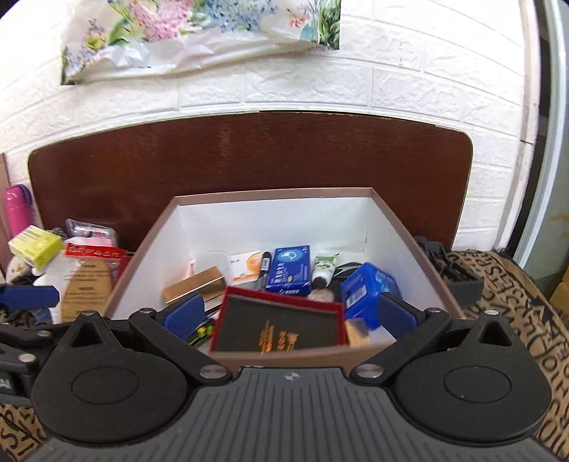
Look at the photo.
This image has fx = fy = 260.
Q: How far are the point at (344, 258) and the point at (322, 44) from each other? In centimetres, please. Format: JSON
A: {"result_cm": 32.6}
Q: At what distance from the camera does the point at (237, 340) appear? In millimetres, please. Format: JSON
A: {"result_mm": 261}
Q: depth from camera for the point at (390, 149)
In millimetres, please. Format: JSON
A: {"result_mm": 376}
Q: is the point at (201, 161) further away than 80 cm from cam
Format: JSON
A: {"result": false}
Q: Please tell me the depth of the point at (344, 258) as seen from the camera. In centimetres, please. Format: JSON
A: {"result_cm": 42.8}
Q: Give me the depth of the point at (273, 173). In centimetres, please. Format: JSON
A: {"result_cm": 38.5}
